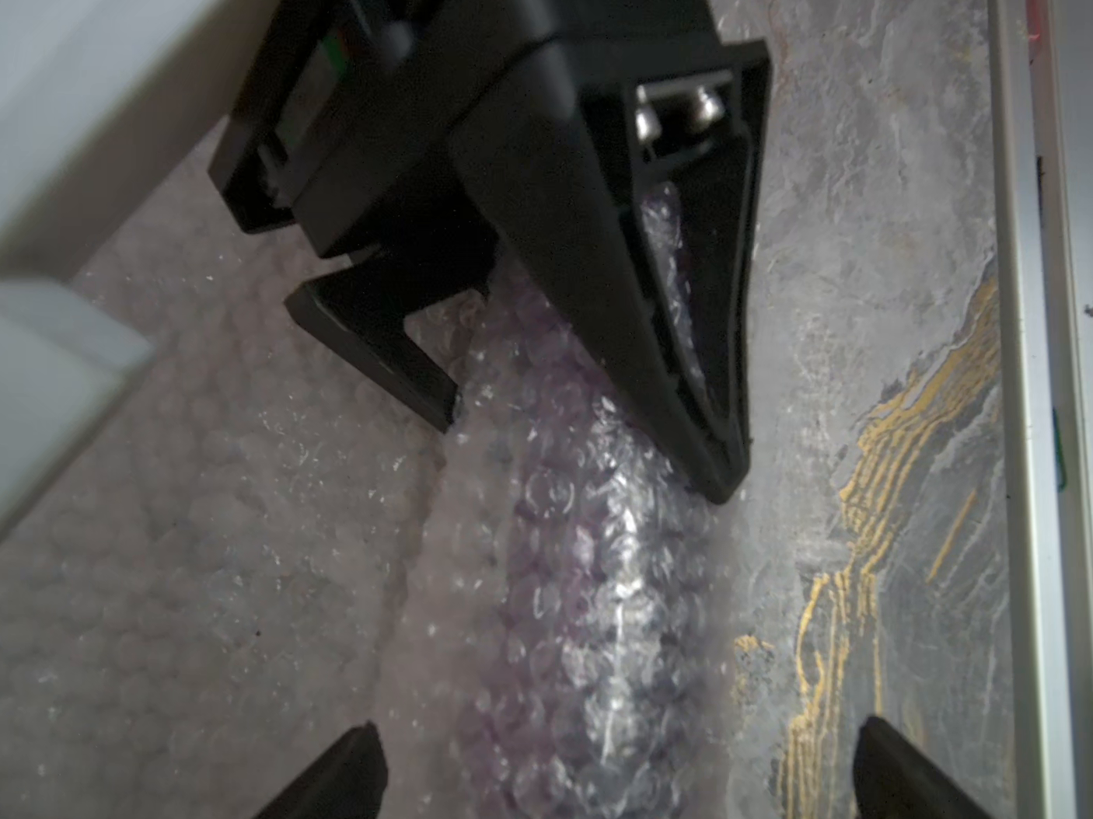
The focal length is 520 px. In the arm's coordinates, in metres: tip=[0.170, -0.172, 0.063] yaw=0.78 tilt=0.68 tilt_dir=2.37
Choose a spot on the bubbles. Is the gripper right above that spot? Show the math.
Bubbles: at (595, 656)
Where the gripper would land: (616, 743)
Offset right in the image ≈ -0.004 m
Offset up in the image ≈ 0.015 m
Image right, in the arm's axes = (cos(yaw), sin(yaw)) = (cos(0.78), sin(0.78)) = (0.711, 0.703)
Image up, in the arm's axes = (-sin(yaw), cos(yaw)) = (-0.703, 0.711)
Move = offset right × image right + offset up × image up = -0.004 × (0.711, 0.703) + 0.015 × (-0.703, 0.711) = (-0.013, 0.008) m
Goal = tip + move = (0.170, -0.172) + (-0.013, 0.008) = (0.157, -0.164) m
Length of the move = √((-0.013)² + 0.008²) = 0.015 m
Lined up (within 0.02 m)? 0.015 < 0.02, so yes
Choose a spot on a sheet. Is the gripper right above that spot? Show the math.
Sheet: at (165, 534)
Where the gripper would land: (616, 743)
Offset right in the image ≈ -0.132 m
Offset up in the image ≈ 0.037 m
Image right, in the arm's axes = (cos(yaw), sin(yaw)) = (cos(0.78), sin(0.78)) = (0.711, 0.703)
Image up, in the arm's axes = (-sin(yaw), cos(yaw)) = (-0.703, 0.711)
Move = offset right × image right + offset up × image up = -0.132 × (0.711, 0.703) + 0.037 × (-0.703, 0.711) = (-0.120, -0.066) m
Goal = tip + move = (0.170, -0.172) + (-0.120, -0.066) = (0.050, -0.238) m
Length of the move = √((-0.120)² + (-0.066)²) = 0.137 m
Lined up (within 0.02 m)? 0.137 ≥ 0.02, so no
